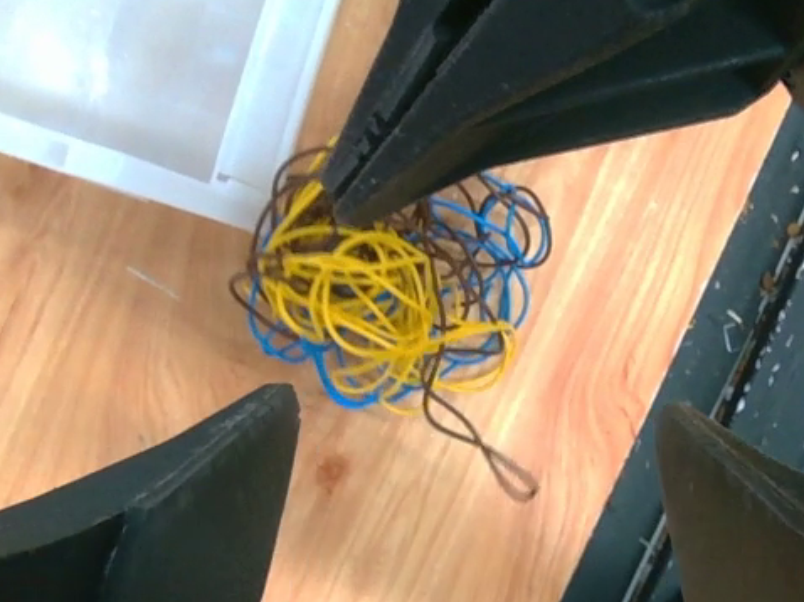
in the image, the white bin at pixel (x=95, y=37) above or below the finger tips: above
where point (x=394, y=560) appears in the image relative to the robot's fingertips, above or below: below
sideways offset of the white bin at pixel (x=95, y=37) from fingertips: left: 15.0 centimetres
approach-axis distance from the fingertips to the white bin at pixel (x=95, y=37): 17.7 centimetres
